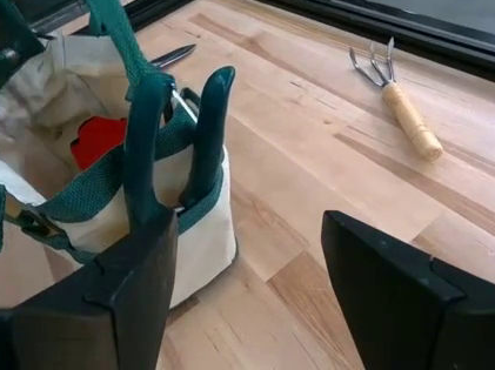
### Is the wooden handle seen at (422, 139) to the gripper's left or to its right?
right

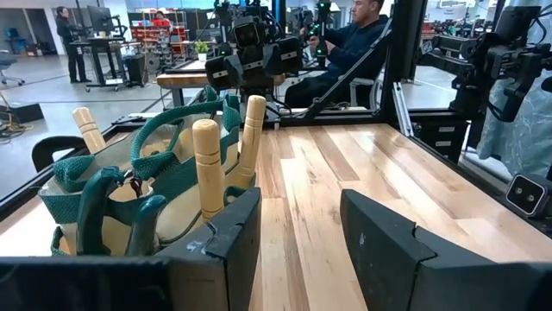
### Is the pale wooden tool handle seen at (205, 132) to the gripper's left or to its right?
left

